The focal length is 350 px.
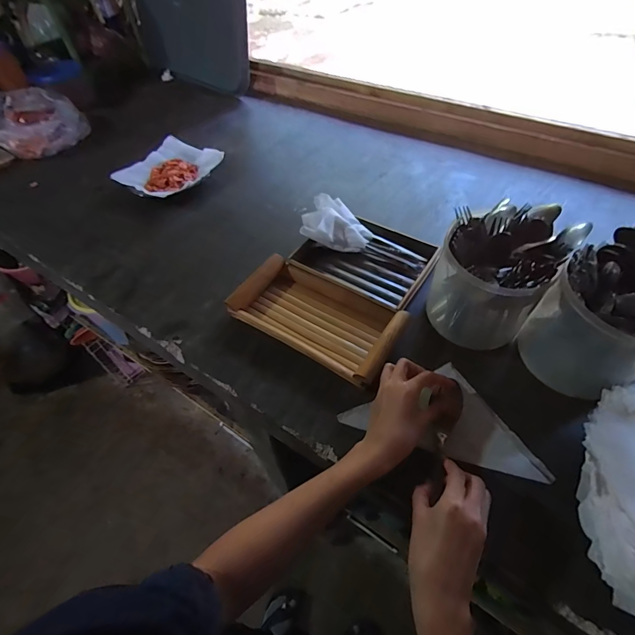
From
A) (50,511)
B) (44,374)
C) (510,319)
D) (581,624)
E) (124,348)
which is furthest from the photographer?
(44,374)

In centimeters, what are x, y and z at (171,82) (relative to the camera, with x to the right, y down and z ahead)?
(-48.4, -77.9, 117.6)

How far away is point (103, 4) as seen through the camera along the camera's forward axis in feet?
4.113

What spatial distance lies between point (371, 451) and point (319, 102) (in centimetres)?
99.7

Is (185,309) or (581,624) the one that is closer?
(581,624)

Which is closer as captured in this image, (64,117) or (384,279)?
(384,279)

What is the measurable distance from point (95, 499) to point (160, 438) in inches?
12.73

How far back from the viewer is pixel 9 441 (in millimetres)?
1578

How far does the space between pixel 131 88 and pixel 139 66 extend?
0.083m

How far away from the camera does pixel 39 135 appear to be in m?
0.840

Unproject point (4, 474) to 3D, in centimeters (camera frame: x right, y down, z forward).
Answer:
(-125.6, 63.2, 142.4)

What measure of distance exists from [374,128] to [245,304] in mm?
716

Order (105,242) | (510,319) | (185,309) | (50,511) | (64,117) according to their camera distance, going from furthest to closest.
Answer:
(50,511), (64,117), (105,242), (185,309), (510,319)

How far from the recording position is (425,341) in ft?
1.689

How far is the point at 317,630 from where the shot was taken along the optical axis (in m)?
1.050

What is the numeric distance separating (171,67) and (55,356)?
1.250 metres

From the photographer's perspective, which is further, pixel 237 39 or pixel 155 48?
pixel 155 48

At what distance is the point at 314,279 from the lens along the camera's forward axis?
58.2 centimetres

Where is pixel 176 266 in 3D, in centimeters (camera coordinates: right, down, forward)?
(-24.5, -8.9, 61.6)

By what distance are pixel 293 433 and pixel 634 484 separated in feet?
1.183

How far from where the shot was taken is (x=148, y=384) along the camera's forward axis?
1.626 metres

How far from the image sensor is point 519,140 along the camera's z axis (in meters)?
0.800

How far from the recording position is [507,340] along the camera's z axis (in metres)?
0.488
